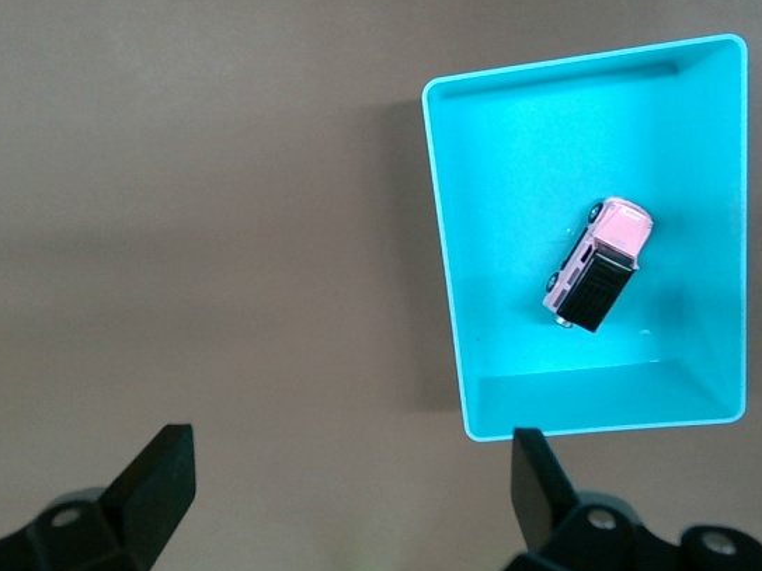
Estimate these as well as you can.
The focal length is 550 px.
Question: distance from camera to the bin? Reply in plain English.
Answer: The depth is 546 mm.

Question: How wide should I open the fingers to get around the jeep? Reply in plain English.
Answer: 58 mm or so.

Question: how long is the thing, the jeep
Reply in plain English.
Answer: It comes to about 129 mm.

